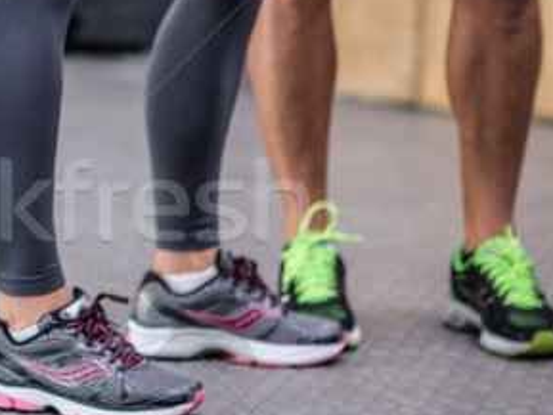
Input: Which of the white shoe sole at [75, 408] or the neon green sneaker at [318, 272] is the shorter distance from the camera? Tell me briefly.
Output: The white shoe sole is nearer the lens.
Input: So how far away from us is the gray and pink running shoe at [81, 371] in this picture? Tell me briefly.
Output: Roughly 2.09 m from the viewpoint.
Input: need distance the white shoe sole at [75, 408] to the gray and pink running shoe at [81, 371]
Tell me briefly.
Output: ~0.04 m
